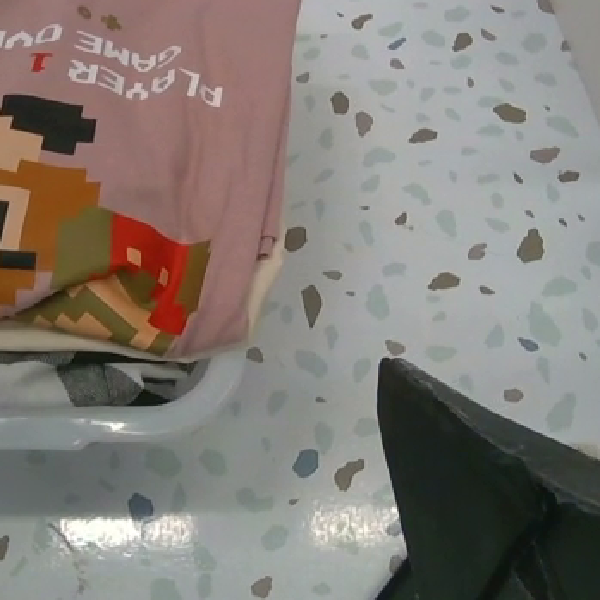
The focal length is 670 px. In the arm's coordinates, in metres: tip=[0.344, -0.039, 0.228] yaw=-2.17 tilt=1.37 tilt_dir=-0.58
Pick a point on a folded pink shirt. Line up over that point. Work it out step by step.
Folded pink shirt: pixel (0, 105)
Spot straight below the gripper: (239, 528)
Gap right in the picture: about -0.090 m
Gap up in the picture: about 0.147 m
Picture right, in the arm's axes = (cos(yaw), sin(yaw)) = (cos(-2.17), sin(-2.17)) = (-0.564, -0.826)
Picture up, in the arm's axes = (-sin(yaw), cos(yaw)) = (0.826, -0.564)
Move = gap right * picture right + gap up * picture up = -0.090 * (-0.564, -0.826) + 0.147 * (0.826, -0.564) = (0.172, -0.009) m
Goal = tip + move = (0.344, -0.039) + (0.172, -0.009) = (0.516, -0.048) m
Distance to move = sqrt(0.172^2 + (-0.009)^2) = 0.172 m
Lined up before the move (within 0.02 m)? 0.172 >= 0.02, so no
